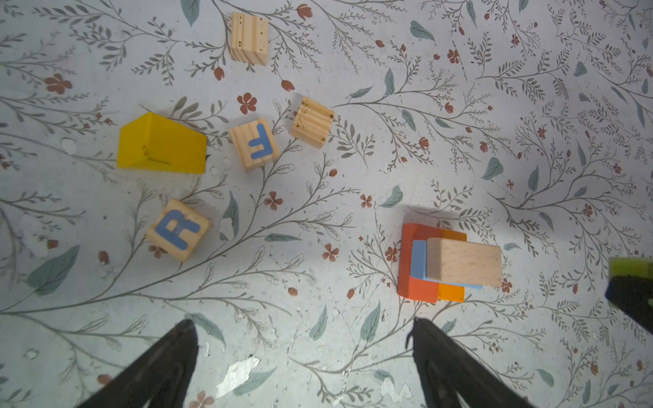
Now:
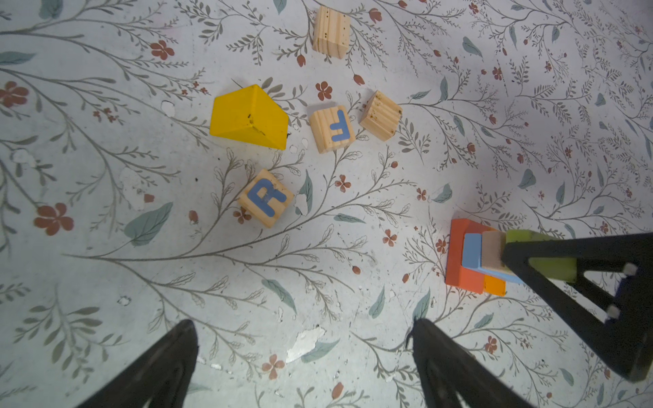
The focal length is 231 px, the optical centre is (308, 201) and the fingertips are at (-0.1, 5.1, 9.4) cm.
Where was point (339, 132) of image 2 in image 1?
[260, 148]
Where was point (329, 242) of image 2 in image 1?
[260, 266]
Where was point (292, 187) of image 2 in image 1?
[214, 213]
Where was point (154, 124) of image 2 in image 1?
[53, 164]
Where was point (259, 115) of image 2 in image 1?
[156, 145]
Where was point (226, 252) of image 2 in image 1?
[142, 290]
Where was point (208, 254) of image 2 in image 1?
[122, 294]
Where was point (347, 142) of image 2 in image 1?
[271, 157]
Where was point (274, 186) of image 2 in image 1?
[186, 216]
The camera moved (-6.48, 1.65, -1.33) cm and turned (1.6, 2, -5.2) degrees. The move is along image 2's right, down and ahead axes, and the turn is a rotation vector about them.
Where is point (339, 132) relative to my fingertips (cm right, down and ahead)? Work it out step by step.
Same point in image 1: (260, 148)
Lens distortion: small
Corrected for the turn = (260, 148) rotated by (-1.6, -2, 5.2) degrees = (257, 150)
Disparity in x = 257 - 339 = -82 px
Pixels from centre = 257 - 308 = -51 px
Depth = (focal length * move right - pixels from centre * move ahead) / disparity = (231 * (-6.48) - (-51) * (-1.33)) / (-82) = (-1496.88 - 67.83) / (-82) = -1564.71 / (-82) = 19.1 cm
Right of the camera ≈ 2.7 cm
Down from the camera ≈ -5.4 cm
Offset = (right, down, depth) - fingertips = (2.7, -5.4, 19.1) - (-0.1, 5.1, 9.4) = (2.8, -10.5, 9.7) cm
Between the fingers? no
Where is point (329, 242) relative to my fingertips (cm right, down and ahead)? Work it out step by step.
Same point in image 1: (260, 266)
Lens distortion: small
Corrected for the turn = (260, 266) rotated by (-1.6, -2, 5.2) degrees = (245, 269)
Disparity in x = 245 - 329 = -84 px
Pixels from centre = 245 - 308 = -63 px
Depth = (focal length * move right - pixels from centre * move ahead) / disparity = (231 * (-6.48) - (-63) * (-1.33)) / (-84) = (-1496.88 - 83.79) / (-84) = -1580.67 / (-84) = 18.8 cm
Right of the camera ≈ 1.8 cm
Down from the camera ≈ 3.1 cm
Offset = (right, down, depth) - fingertips = (1.8, 3.1, 18.8) - (-0.1, 5.1, 9.4) = (1.9, -2.0, 9.4) cm
Between the fingers? no
